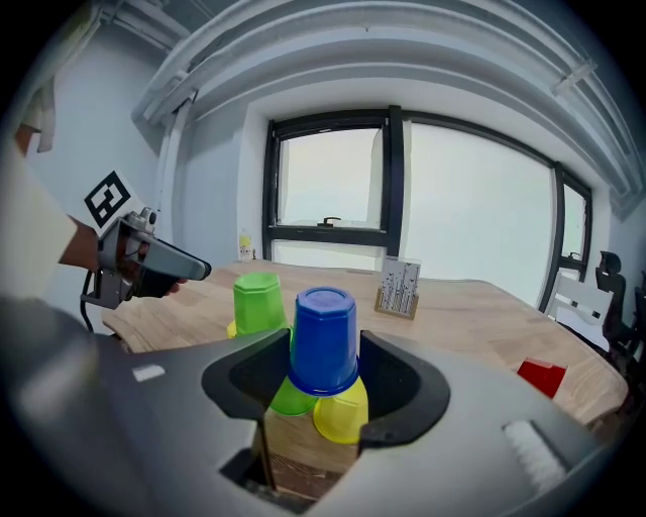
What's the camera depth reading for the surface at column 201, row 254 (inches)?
39.1 inches
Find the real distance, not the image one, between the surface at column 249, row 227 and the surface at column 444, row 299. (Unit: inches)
43.1 inches
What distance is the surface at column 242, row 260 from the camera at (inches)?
32.0 inches
